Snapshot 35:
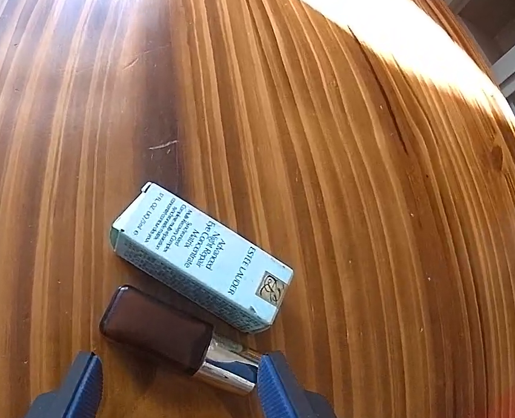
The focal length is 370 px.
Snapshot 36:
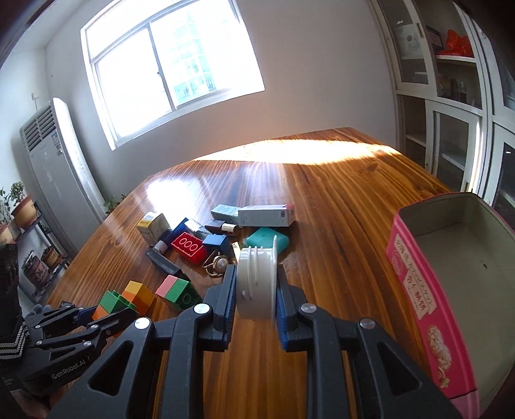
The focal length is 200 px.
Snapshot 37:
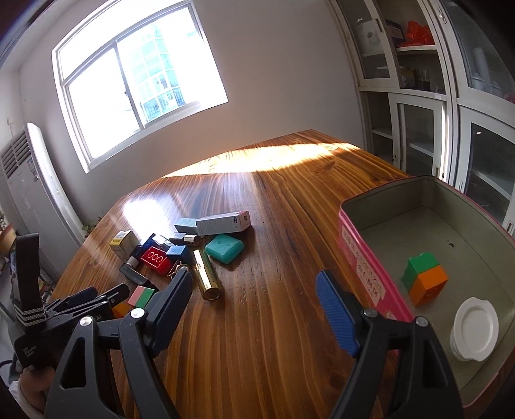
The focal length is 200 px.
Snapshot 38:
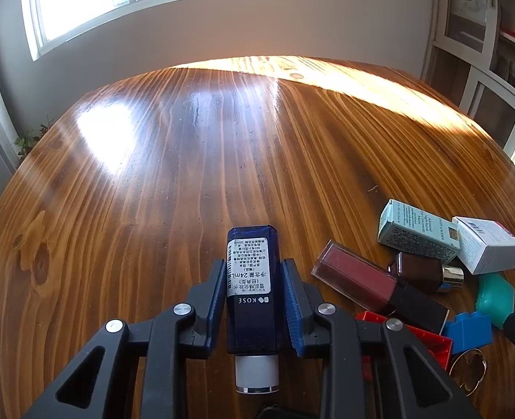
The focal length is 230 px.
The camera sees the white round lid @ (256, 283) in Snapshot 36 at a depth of 99 mm.
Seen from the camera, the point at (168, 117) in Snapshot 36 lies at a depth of 1240 mm.
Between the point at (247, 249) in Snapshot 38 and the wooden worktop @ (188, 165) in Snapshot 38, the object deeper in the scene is the wooden worktop @ (188, 165) in Snapshot 38.
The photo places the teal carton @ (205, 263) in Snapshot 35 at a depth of 124 mm.
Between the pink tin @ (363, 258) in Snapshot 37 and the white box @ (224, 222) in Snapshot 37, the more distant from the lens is the white box.
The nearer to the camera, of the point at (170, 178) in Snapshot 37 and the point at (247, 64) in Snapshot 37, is the point at (170, 178) in Snapshot 37.
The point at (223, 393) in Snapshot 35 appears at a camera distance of 131 mm.
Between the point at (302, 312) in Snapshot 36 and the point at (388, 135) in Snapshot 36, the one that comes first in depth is the point at (302, 312) in Snapshot 36.
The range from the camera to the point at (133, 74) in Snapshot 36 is 1047 mm.
